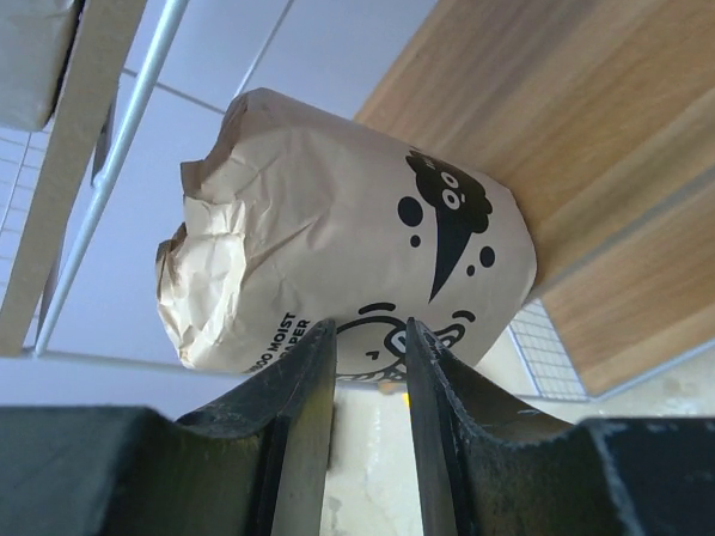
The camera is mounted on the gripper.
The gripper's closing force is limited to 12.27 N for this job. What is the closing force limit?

The closing force limit is 12.27 N.

Work out how far the shelved tan roll located at 341,254 is from the camera's viewpoint.

It's 142 mm away.

how far between the shelved tan roll located at 341,254 and the shelf located at 603,135

It's about 113 mm.

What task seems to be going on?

The gripper seems to be picking up or placing a paper-wrapped package at a shelf rack.

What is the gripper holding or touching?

A tan paper-wrapped package

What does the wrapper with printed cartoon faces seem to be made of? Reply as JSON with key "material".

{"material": "paper"}

